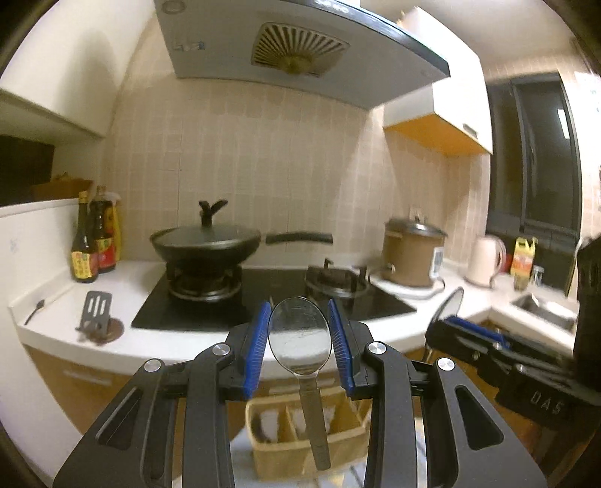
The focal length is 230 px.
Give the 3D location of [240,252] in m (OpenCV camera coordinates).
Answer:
(-0.145, 0.009, 0.550)

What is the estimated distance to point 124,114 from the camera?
61.8 centimetres

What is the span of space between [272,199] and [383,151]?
601 millimetres

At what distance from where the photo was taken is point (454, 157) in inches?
43.31

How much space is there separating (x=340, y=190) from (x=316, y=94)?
1.502 feet

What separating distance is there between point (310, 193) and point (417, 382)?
93.2 centimetres

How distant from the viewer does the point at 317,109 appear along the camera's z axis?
0.88 m

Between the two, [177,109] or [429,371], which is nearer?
[429,371]

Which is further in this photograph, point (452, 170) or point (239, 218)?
point (452, 170)

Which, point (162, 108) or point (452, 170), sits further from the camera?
point (452, 170)

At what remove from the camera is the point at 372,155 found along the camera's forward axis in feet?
3.29

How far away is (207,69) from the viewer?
63.7 cm

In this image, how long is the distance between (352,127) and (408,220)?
1.628 ft

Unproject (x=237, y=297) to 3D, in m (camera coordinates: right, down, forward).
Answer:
(-0.168, 0.129, 0.590)

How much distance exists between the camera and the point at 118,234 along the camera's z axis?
696 millimetres

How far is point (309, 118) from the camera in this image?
2.869ft

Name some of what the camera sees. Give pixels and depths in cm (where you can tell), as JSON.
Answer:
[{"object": "rice cooker", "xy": [414, 253], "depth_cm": 78.2}, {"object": "beige slotted utensil basket", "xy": [337, 446]}, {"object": "white kitchen counter", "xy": [189, 342], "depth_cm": 37.1}, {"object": "kettle", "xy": [484, 261], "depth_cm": 82.8}, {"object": "wok", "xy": [204, 245], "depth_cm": 47.4}, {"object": "metal spoon", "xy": [299, 338]}]

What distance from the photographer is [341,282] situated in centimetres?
71.2
